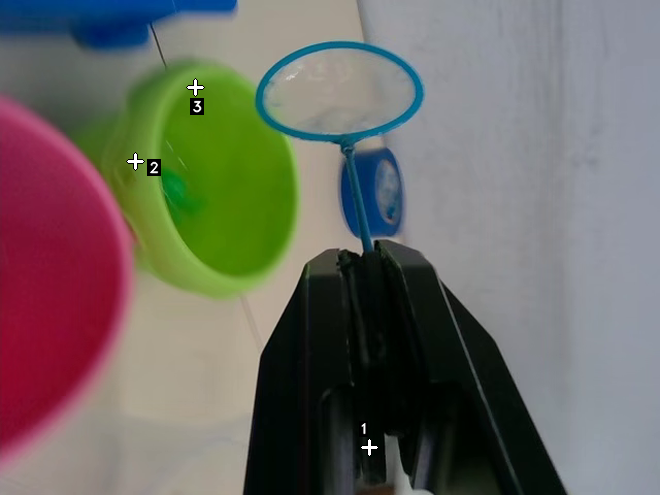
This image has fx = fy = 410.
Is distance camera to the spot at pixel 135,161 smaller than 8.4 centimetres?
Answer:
no
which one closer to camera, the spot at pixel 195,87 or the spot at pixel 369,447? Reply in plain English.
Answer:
That's the spot at pixel 369,447.
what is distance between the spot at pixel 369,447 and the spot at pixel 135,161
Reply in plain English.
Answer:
Around 14.5 centimetres, point to point.
